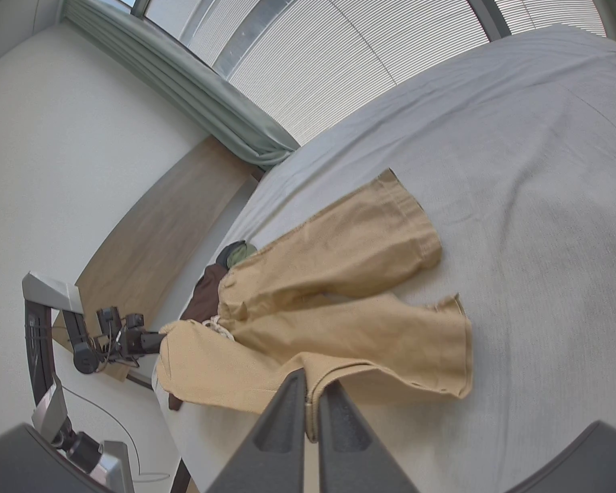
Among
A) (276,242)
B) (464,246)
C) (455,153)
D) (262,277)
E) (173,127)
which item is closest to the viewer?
(464,246)

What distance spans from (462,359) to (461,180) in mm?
227

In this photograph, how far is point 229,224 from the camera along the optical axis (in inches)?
46.58

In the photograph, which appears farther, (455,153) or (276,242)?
(276,242)

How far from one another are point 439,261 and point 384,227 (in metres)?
0.091

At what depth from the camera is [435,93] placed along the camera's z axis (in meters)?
0.464

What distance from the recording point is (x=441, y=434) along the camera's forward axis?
100 mm

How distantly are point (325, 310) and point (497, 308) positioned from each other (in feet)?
0.561

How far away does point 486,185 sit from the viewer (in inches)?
7.82

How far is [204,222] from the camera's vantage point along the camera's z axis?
1.077m

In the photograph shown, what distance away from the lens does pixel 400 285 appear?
0.695 feet

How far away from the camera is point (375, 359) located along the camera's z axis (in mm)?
160

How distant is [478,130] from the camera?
0.854 feet

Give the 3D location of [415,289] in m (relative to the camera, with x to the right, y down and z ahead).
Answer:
(0.112, 0.044, 0.198)

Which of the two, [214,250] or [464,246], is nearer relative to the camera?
[464,246]

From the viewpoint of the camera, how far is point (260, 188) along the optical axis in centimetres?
121.1

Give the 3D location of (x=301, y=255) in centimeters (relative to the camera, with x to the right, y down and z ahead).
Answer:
(-1.2, 1.6, 37.2)

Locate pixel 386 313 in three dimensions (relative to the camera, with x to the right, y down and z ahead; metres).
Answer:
(0.068, 0.057, 0.167)

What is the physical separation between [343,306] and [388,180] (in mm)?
241

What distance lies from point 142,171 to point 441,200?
4.356ft

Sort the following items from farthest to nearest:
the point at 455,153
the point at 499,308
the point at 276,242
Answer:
the point at 276,242 > the point at 455,153 > the point at 499,308

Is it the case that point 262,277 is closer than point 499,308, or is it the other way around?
point 499,308

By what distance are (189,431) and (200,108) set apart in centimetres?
153.3
